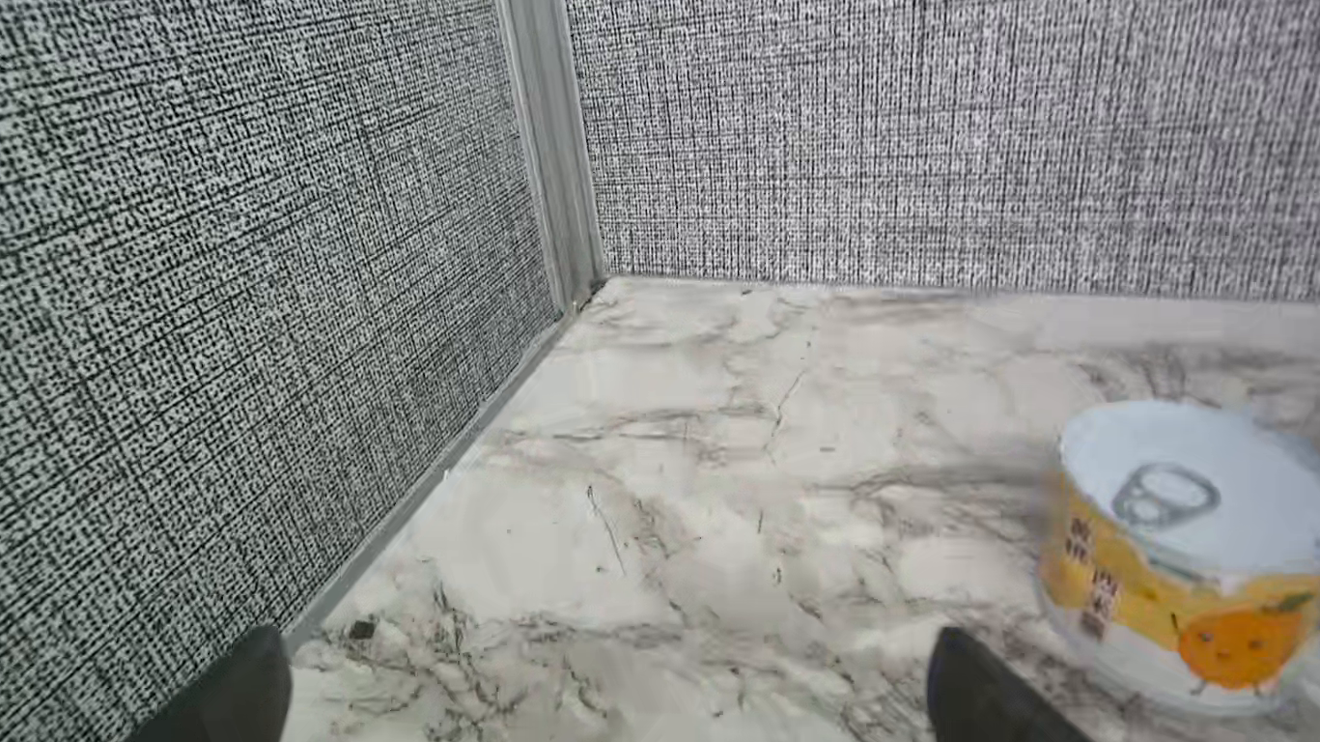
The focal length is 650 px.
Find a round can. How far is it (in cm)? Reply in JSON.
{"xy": [1200, 563], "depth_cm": 18.6}
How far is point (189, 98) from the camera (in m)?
0.324
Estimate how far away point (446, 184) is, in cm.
49.3
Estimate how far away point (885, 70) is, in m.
0.454
